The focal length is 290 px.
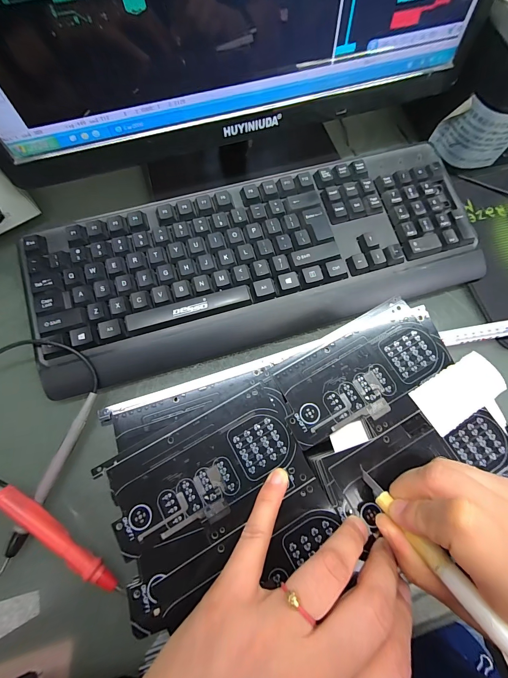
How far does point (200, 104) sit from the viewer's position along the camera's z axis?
0.825 ft

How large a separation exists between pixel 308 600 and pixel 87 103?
0.699 metres

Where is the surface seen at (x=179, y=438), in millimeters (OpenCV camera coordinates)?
(-49, 65, 192)

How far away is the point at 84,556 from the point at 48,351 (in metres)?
0.162

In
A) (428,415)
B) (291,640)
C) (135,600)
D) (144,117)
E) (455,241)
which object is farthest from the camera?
(455,241)

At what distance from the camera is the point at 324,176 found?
29.9cm

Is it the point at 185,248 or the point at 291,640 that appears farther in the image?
the point at 185,248

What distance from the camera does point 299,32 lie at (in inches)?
16.64

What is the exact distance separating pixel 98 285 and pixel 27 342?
7.7 centimetres

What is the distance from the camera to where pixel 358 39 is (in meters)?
0.246

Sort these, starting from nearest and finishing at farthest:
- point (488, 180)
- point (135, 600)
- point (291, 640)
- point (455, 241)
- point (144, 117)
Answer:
point (291, 640) → point (135, 600) → point (144, 117) → point (455, 241) → point (488, 180)

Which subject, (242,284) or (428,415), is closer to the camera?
(428,415)

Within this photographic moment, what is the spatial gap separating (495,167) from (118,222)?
44.3 centimetres

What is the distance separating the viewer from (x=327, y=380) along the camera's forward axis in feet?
0.668

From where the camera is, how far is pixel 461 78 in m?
0.296

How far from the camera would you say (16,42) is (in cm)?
42.5

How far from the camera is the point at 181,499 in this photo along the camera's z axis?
0.594 ft

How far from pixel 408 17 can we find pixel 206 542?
42.7cm

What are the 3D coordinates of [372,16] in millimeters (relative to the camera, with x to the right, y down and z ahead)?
(95, -260, 236)

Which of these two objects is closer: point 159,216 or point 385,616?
point 385,616

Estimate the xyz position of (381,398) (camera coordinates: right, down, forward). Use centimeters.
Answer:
(8.7, 4.1, 20.0)

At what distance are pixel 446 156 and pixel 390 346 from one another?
0.286 m

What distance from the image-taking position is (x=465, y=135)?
315 mm
